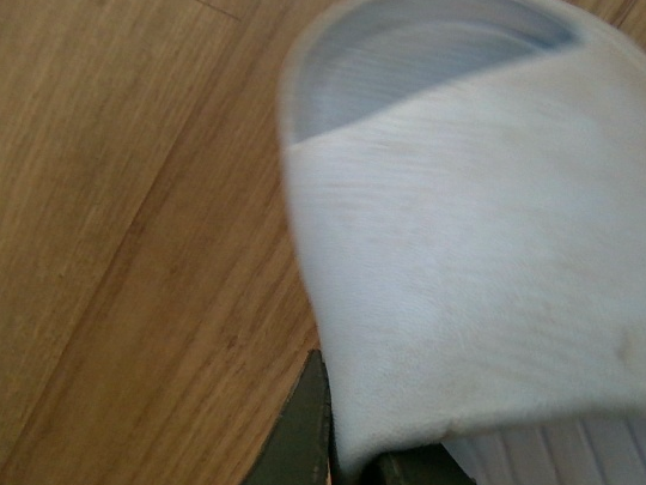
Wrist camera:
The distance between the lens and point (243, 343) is 8.2 in.
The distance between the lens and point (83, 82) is 9.2 in.
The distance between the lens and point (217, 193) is 8.5 in.
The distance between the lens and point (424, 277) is 2.9 in.
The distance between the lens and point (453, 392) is 2.6 in.
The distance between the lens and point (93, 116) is 9.2 in.
